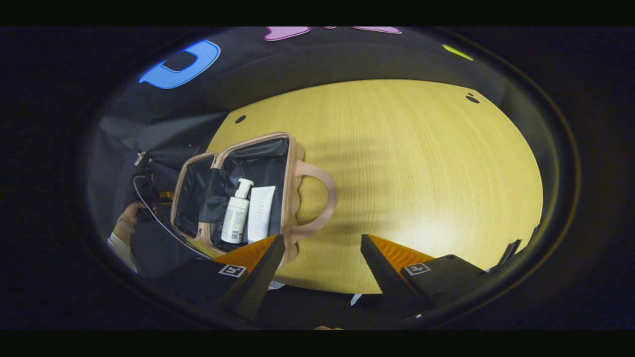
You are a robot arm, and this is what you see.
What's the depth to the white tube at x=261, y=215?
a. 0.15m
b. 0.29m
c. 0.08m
b
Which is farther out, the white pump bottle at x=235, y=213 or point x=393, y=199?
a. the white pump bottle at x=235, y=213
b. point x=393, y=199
a
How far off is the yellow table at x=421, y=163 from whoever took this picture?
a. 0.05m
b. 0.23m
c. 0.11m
b
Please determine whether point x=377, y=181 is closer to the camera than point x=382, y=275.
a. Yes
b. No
b
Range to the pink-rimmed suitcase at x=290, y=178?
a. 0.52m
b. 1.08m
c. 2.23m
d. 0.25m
d
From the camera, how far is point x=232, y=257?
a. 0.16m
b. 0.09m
b
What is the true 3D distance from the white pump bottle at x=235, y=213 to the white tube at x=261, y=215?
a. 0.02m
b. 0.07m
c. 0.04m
b
